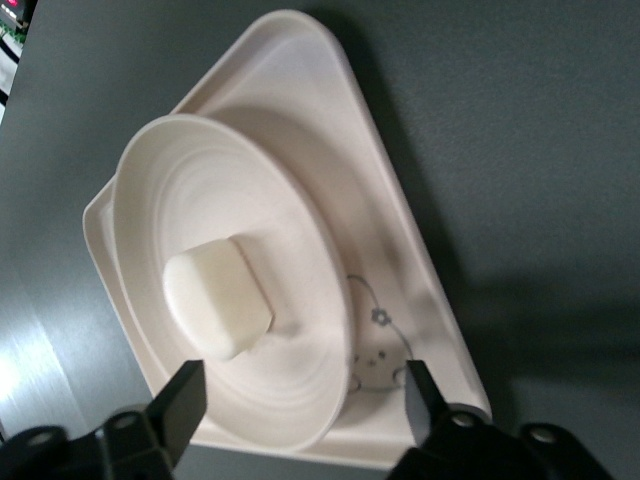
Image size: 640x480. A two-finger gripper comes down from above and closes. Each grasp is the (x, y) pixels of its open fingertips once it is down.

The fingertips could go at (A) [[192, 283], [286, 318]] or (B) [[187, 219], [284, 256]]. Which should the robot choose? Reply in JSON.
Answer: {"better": "A", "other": "slips"}

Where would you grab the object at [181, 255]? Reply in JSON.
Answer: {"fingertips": [[196, 238], [269, 354]]}

